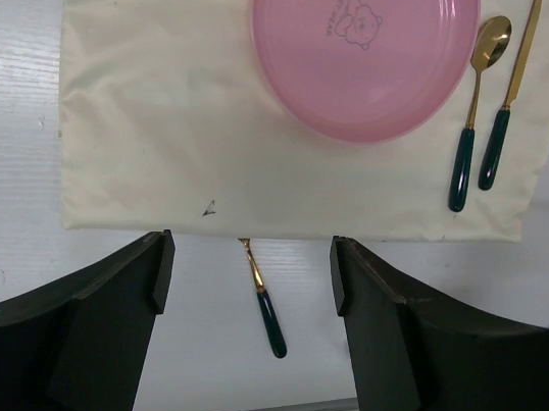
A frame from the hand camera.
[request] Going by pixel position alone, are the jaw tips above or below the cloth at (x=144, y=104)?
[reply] below
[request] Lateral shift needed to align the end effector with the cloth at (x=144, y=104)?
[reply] left by 8.8 centimetres
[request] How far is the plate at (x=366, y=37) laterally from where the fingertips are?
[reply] right by 8.9 centimetres
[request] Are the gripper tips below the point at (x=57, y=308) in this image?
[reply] no
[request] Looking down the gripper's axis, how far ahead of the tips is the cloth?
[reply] 16.8 centimetres
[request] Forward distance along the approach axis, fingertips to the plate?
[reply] 23.8 centimetres
